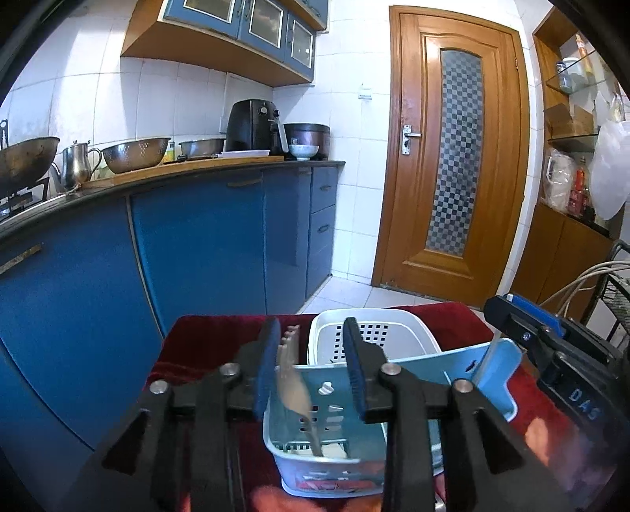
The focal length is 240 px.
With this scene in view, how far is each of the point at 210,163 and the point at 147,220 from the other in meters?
0.211

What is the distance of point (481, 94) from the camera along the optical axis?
0.884 meters

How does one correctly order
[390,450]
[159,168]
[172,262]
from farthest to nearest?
[172,262] > [159,168] > [390,450]

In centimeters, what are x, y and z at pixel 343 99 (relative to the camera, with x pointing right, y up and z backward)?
(17.4, 100.2, -123.5)

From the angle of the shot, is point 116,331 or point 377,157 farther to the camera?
point 377,157

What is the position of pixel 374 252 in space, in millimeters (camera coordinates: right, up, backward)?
(388, 67, -1547)

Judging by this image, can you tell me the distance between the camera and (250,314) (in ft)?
2.892

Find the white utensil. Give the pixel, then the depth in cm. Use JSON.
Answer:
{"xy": [482, 365], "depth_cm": 15.5}

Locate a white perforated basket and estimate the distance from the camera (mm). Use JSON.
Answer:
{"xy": [378, 334], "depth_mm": 285}

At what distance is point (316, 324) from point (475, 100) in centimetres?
150.6

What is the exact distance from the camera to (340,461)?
0.082 meters

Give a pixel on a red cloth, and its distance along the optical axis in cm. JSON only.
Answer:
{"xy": [221, 334], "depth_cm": 34.8}

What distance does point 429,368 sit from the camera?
14.9cm

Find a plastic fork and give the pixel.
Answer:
[293, 388]

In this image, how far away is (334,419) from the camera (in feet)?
0.539

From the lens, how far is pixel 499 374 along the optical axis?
0.479 feet

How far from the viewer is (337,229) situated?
158.6 cm

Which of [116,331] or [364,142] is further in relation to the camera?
[364,142]

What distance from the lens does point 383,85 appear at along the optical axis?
1.107 meters

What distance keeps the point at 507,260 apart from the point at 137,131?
2.039 metres

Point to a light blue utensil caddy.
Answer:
[335,457]

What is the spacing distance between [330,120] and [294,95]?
325 mm
